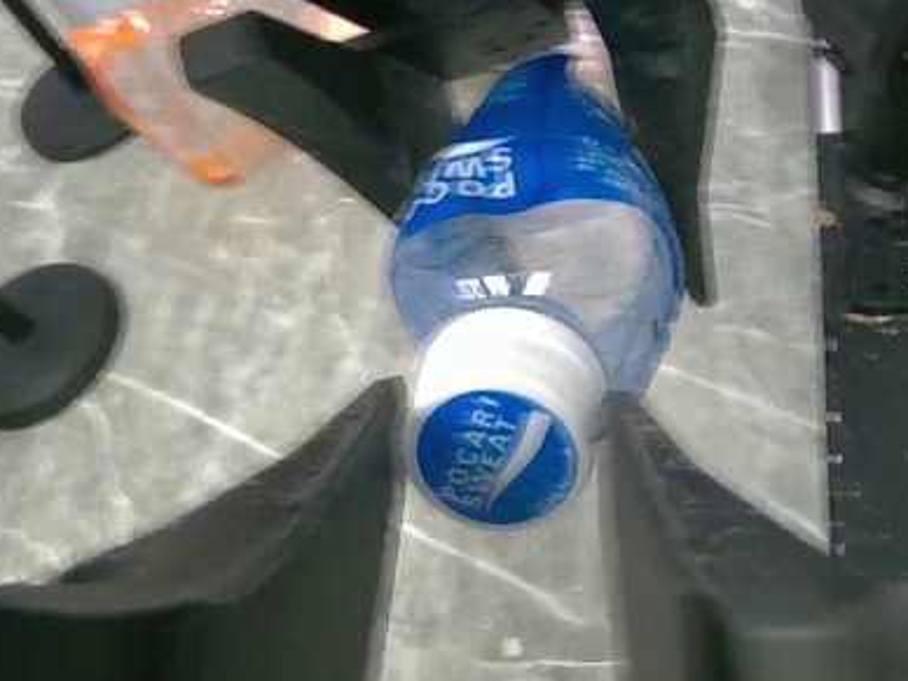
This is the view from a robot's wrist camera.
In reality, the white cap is 27 millimetres wide.
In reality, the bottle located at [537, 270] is 56 millimetres wide.
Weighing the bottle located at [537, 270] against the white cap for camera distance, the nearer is the white cap.
